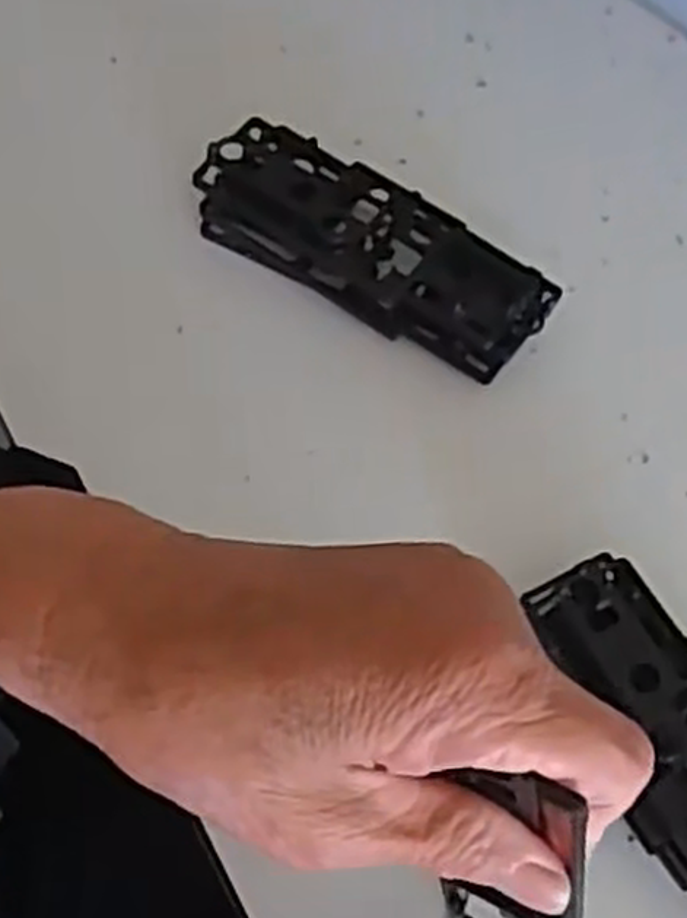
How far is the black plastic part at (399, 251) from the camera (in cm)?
40.0
